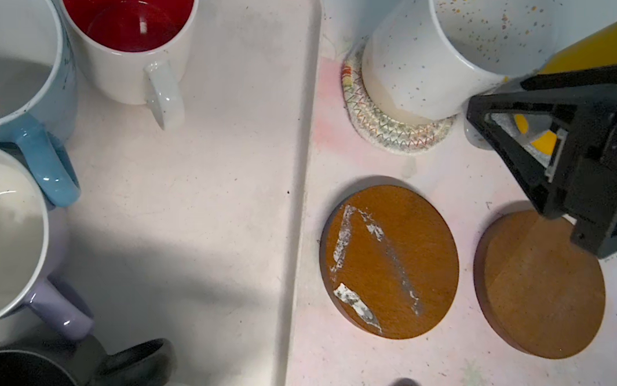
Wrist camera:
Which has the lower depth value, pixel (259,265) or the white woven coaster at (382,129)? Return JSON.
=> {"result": "pixel (259,265)"}
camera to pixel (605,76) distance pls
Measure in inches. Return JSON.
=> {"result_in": 10}
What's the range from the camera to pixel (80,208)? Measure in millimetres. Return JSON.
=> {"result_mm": 250}
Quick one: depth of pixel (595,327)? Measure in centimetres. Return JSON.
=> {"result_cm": 39}
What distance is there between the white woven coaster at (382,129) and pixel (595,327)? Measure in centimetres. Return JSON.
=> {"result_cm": 22}
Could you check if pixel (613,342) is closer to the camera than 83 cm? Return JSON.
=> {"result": true}
